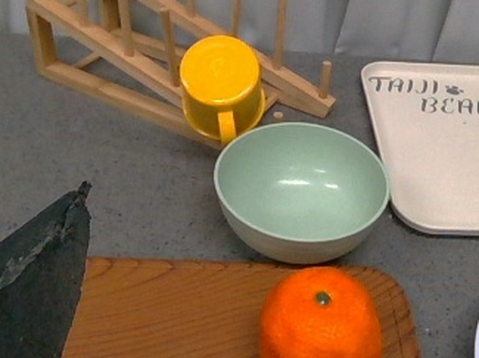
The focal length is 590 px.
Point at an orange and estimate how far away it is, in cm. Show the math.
Location: (319, 336)
Edges: (258, 338), (382, 338)
Size in the image = 382 − 258 = 124 px
Actual size ≈ 7.1 cm
Distance = focal length × actual size ÷ size in the image = 590 × 7.1 ÷ 124 = 33.8 cm
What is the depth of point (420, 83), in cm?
71.0
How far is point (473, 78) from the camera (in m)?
0.727
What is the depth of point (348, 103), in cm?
66.5
